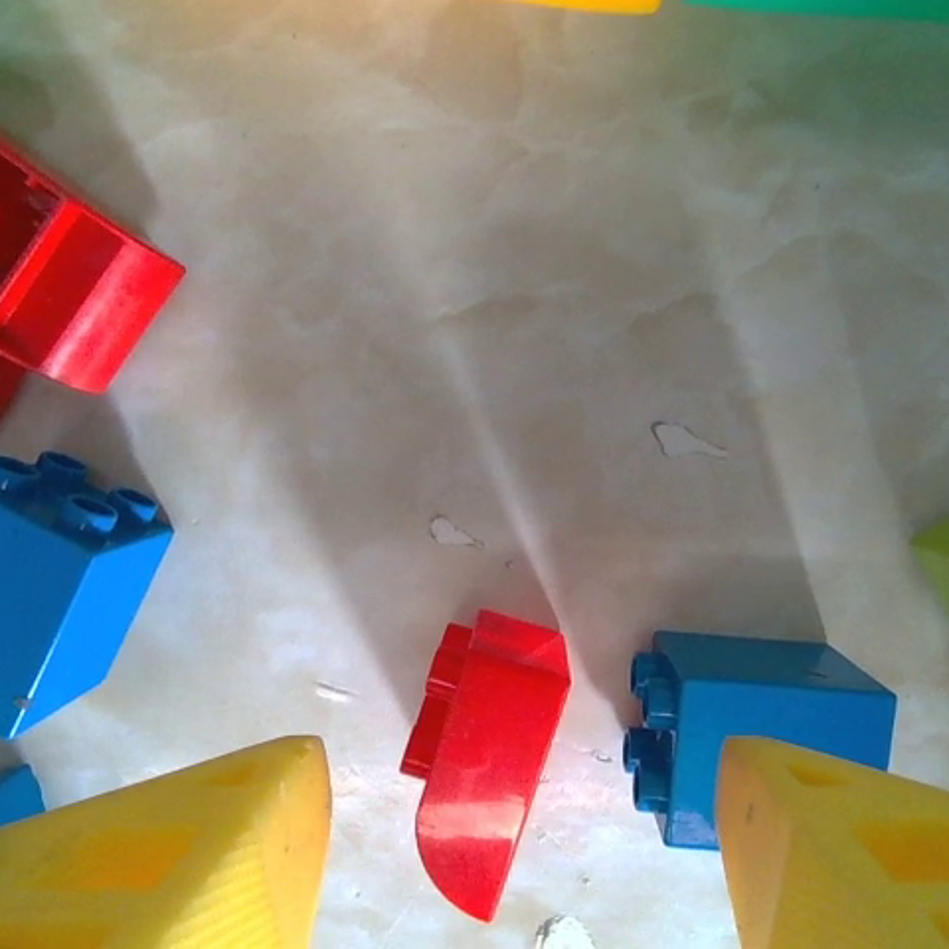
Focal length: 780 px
how long is the thing, the red curved lego at (487, 781)
Roughly is fine.
The estimated length of the red curved lego at (487, 781) is 5 centimeters.

Could a parallel gripper set to 1 centimeter close around the red curved lego at (487, 781)? Return a boolean.
false

distance camera the red curved lego at (487, 781)
Roughly is fine.
The estimated depth of the red curved lego at (487, 781) from the camera is 14 centimeters.

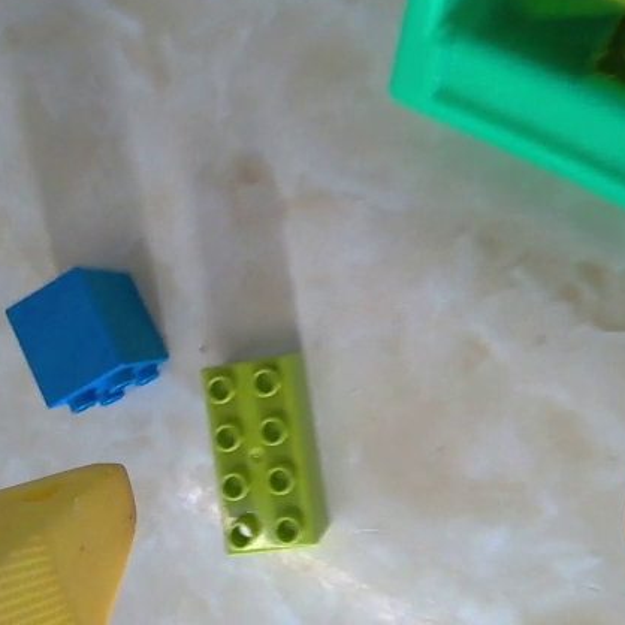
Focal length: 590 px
how long is the thing, the yellow-green brick at (266, 453)
Roughly is fine.
The estimated length of the yellow-green brick at (266, 453) is 6 centimeters.

Could a parallel gripper set to 2 centimeters close around the yellow-green brick at (266, 453)? Return a boolean.
false

distance camera the yellow-green brick at (266, 453)
Roughly is fine.
The estimated depth of the yellow-green brick at (266, 453) from the camera is 20 centimeters.

